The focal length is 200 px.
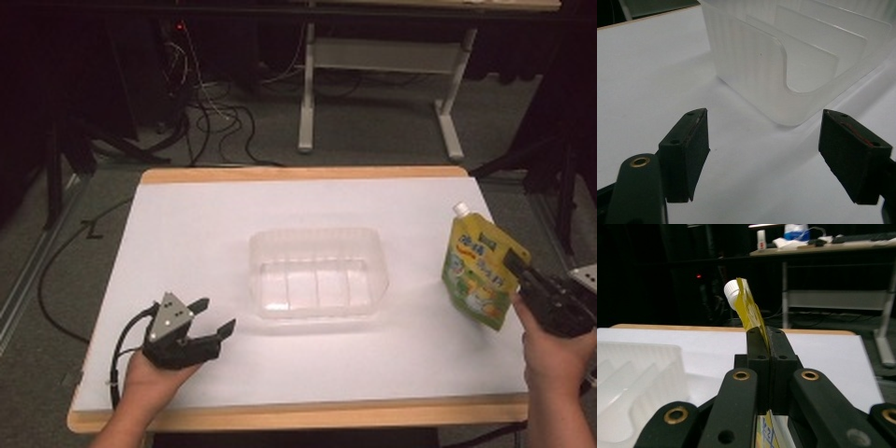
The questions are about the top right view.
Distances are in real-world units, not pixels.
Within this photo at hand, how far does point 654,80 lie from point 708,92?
7.3 centimetres

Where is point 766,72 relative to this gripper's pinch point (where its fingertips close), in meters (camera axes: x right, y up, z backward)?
(0.008, 0.040, -0.054)

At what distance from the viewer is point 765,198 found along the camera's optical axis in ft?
0.505

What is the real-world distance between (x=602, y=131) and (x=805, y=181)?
0.633ft

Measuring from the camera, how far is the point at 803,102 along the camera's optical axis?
16.7 centimetres

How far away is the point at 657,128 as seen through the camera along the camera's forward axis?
198 mm

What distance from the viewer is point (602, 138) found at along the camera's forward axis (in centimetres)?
18.7

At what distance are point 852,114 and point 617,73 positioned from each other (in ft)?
0.945

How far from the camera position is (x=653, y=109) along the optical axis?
0.215 m

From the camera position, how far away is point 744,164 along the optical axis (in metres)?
0.174

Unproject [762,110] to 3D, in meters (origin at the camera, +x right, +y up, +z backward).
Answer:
(0.016, 0.001, -0.212)

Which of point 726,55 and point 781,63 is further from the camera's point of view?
point 726,55

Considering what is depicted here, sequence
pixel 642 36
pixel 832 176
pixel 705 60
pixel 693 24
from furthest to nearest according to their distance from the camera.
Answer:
pixel 693 24 > pixel 642 36 > pixel 705 60 > pixel 832 176

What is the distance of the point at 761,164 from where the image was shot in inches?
6.86

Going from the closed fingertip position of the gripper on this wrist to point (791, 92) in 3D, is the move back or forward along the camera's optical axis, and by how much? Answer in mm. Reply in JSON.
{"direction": "forward", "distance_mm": 46}

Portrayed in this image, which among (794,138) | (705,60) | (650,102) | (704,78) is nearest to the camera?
(794,138)

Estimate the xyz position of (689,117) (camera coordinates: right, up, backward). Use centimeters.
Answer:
(-2.6, -0.3, -9.0)

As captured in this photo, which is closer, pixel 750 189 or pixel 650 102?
pixel 750 189

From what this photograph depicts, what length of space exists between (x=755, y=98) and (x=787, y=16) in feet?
0.436

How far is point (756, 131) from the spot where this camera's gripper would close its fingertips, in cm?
8.7

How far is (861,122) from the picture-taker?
0.212m

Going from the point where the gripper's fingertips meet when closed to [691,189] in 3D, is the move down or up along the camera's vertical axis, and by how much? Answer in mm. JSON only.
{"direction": "down", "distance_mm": 22}

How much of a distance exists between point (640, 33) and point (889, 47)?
0.366 meters

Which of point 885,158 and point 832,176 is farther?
point 832,176

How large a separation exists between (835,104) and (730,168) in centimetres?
14.0

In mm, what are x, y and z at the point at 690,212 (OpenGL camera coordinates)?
(-40, -73, -145)

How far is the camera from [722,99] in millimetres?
230
